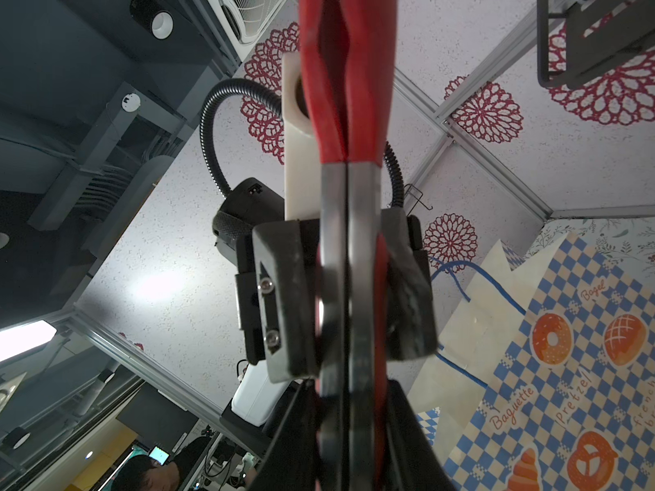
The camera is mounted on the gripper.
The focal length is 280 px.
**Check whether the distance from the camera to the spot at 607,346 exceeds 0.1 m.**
yes

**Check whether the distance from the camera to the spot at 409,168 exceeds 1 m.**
no

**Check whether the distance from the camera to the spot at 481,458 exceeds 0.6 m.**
no

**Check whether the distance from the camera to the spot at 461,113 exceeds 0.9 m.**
no

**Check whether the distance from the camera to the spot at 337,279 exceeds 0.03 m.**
yes

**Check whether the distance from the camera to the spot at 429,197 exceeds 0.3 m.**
yes

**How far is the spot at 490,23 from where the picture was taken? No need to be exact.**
0.45 m

